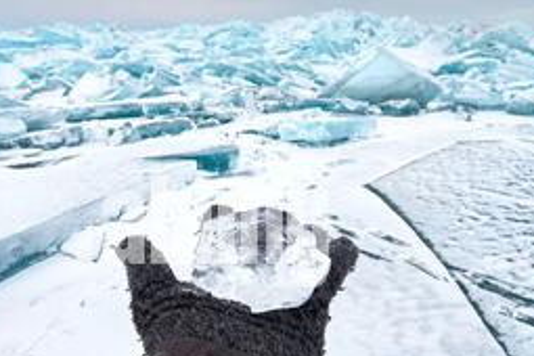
In the depth comparison of the ice chunk held in hand and the knitted glove, the closer one is the knitted glove.
Measured across, the ice chunk held in hand comes to 101 mm.
The real-world distance between the ice chunk held in hand at (260, 258) and the knitted glove at (231, 319) is approximately 104 mm.
